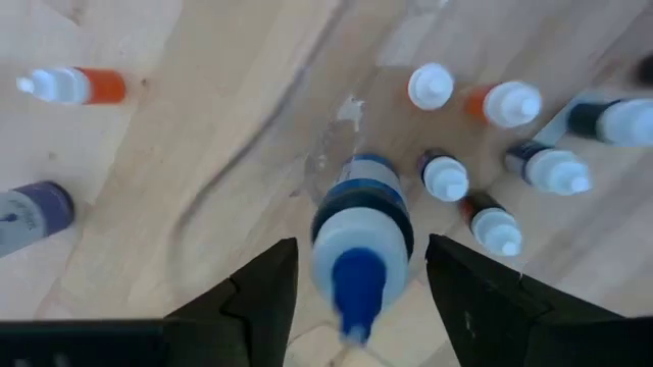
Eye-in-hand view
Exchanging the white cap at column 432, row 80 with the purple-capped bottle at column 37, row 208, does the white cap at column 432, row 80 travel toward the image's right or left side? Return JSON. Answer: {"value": "left"}
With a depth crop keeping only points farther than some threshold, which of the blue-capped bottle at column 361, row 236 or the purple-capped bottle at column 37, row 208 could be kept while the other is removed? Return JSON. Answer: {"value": "the purple-capped bottle"}
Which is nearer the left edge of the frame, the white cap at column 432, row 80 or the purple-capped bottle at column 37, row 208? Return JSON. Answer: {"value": "the purple-capped bottle"}
